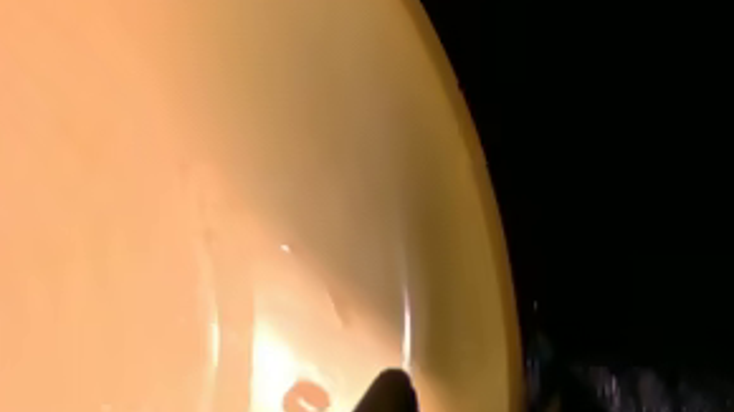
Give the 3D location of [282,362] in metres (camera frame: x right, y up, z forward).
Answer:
(-0.011, -0.021, 0.113)

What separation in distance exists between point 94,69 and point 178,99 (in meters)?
0.01

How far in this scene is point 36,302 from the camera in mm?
119

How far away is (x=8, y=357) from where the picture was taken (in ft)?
0.40

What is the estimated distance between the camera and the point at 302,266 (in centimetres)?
10.8

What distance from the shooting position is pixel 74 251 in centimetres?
11.6

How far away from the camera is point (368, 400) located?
8.5 centimetres

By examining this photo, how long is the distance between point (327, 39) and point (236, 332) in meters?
0.04

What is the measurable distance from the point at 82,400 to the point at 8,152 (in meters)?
0.04

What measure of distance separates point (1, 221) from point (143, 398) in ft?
0.10

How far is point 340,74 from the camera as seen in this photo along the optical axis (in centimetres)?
9.8

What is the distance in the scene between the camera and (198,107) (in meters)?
0.10

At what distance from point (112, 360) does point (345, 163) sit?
0.148ft

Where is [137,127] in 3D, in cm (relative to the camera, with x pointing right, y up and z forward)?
(-2.9, 1.0, 10.8)

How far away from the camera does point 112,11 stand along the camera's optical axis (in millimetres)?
103

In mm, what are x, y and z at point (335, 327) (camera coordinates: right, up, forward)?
(-4, -15, 109)

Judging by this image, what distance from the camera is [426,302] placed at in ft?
0.33
